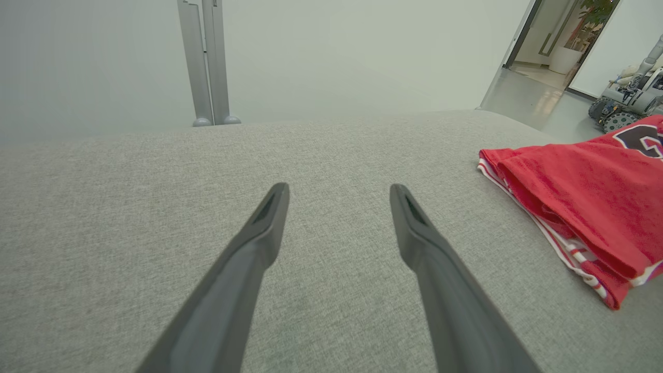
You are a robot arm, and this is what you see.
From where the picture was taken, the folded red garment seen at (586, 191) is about 22.7 centimeters away.
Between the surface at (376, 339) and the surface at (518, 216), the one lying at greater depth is the surface at (518, 216).
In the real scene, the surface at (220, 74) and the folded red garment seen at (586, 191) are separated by 61.8 centimeters, point to point.
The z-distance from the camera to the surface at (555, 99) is 284.1 centimeters.
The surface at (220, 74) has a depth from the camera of 54.4 centimeters.
